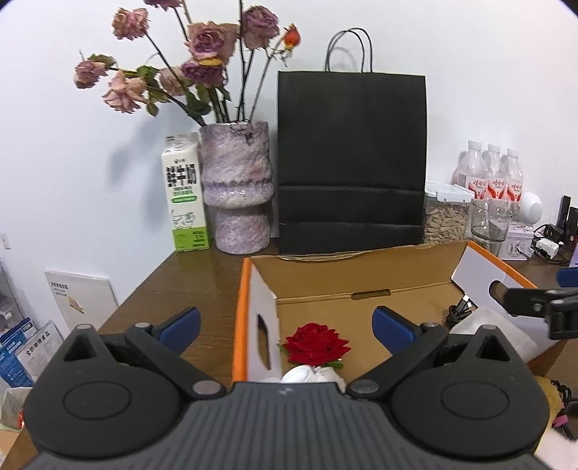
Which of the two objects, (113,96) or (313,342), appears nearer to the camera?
(313,342)

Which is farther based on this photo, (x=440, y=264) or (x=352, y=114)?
(x=352, y=114)

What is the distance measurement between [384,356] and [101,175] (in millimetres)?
758

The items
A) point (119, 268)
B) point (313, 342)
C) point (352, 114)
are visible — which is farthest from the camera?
point (119, 268)

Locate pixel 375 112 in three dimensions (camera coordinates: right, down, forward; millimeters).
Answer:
(143, -210, 385)

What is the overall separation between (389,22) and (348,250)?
487 mm

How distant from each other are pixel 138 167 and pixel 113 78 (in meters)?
0.312

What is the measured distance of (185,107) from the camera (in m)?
0.390

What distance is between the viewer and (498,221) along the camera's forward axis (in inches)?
16.49

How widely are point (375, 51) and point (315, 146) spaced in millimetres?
265

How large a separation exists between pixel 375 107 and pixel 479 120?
0.981 ft

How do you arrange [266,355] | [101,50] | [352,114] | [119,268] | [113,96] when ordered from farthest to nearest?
[119,268]
[101,50]
[352,114]
[113,96]
[266,355]

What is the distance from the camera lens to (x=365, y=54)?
1.415 feet

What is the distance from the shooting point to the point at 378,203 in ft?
1.433

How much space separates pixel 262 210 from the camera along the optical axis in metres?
0.497

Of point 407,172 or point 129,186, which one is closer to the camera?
point 407,172

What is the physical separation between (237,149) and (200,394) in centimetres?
41.1

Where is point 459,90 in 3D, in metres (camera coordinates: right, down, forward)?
(0.372, -0.327, 0.426)

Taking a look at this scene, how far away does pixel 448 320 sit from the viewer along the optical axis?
0.916 feet

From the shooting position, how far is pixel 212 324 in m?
0.317

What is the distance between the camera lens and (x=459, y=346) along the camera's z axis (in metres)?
0.078

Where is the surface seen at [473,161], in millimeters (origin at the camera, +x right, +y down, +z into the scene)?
(387, -168, 445)

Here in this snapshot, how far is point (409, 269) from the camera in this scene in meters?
0.349
